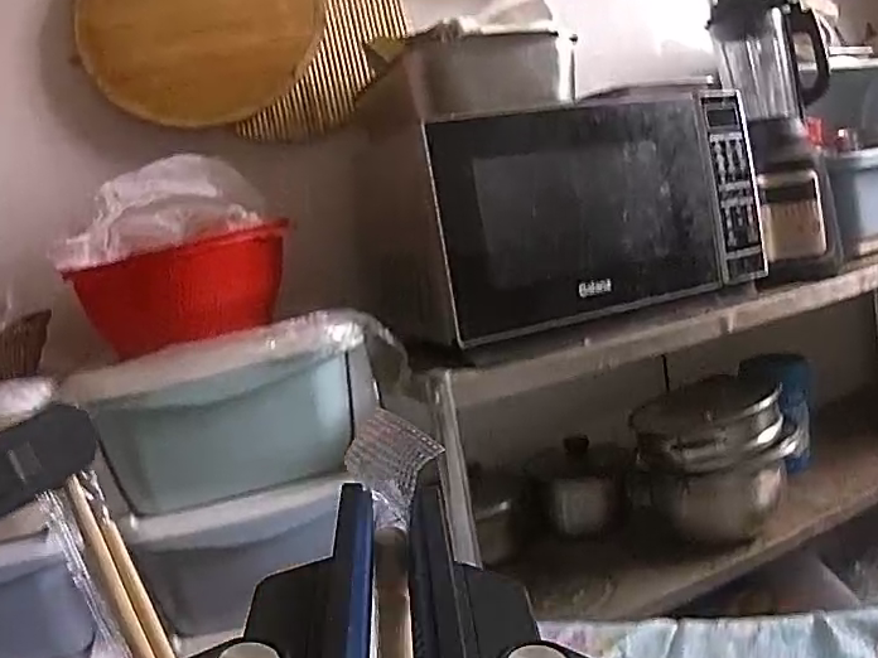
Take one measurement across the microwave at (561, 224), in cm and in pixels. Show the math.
Physical size ≈ 26.5 cm
Edge pixels: (561, 104), (562, 327)
Apparent size = sqrt((562 - 561)^2 + (327 - 104)^2) = 223 px
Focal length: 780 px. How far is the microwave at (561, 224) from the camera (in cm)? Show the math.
Distance = focal length * physical size / apparent size = 780 * 26.5 / 223 = 92.7 cm
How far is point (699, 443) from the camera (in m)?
0.974
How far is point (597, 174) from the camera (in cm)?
89.8
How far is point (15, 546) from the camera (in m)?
0.787
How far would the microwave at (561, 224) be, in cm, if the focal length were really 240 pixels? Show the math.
Distance = focal length * physical size / apparent size = 240 * 26.5 / 223 = 28.5 cm
